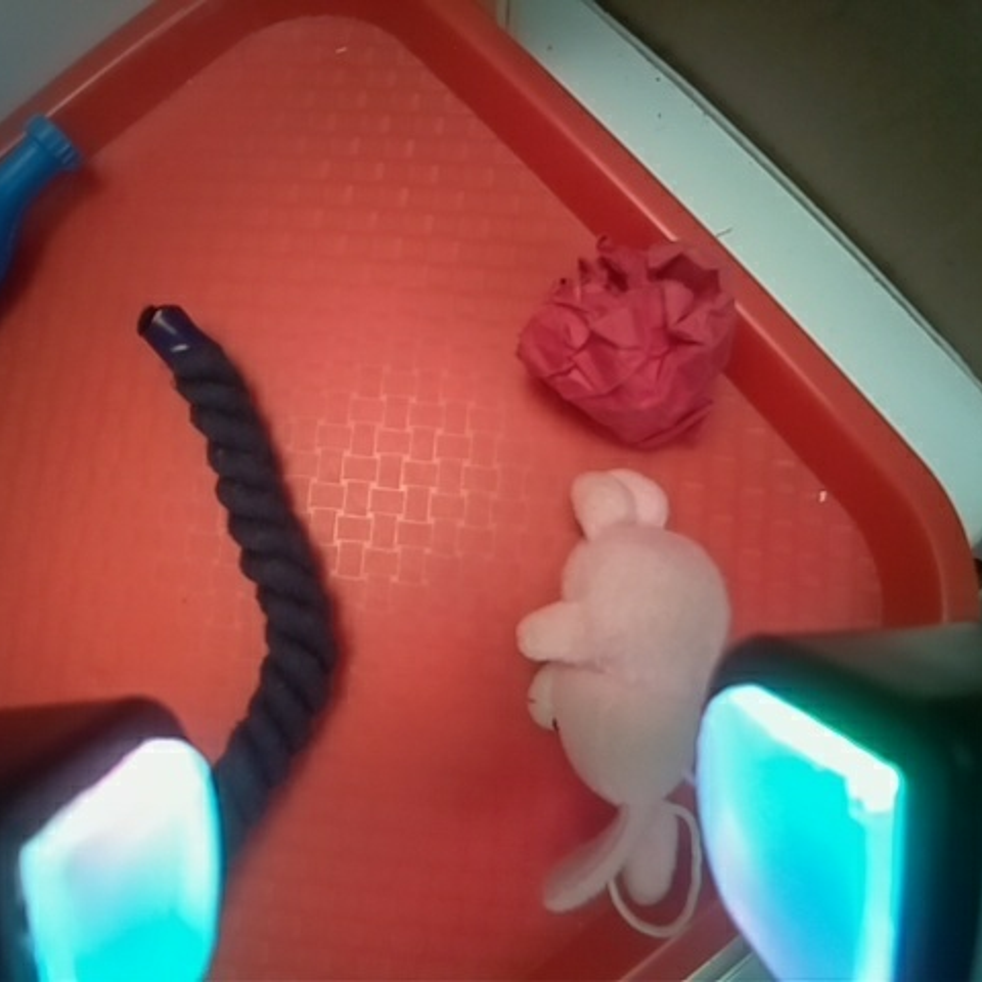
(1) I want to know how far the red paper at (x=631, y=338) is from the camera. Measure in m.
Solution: Roughly 0.142 m.
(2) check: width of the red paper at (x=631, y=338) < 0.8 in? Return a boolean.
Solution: False
